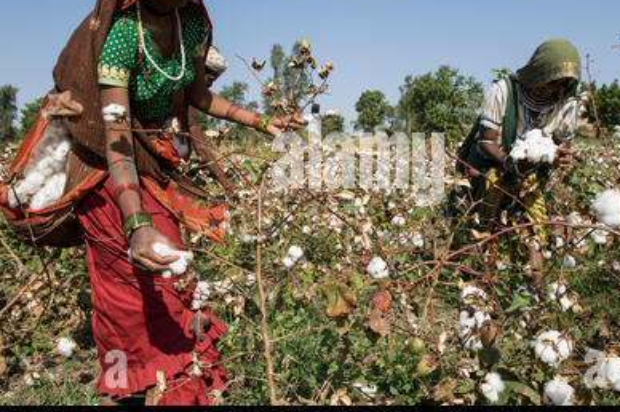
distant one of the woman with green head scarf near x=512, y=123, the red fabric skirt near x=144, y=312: The woman with green head scarf.
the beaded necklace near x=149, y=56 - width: 0.13 m.
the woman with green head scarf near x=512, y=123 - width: 0.45 m.
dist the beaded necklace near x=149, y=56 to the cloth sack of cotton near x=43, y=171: 0.48 m.
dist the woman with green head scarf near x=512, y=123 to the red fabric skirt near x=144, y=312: 1.83 m.
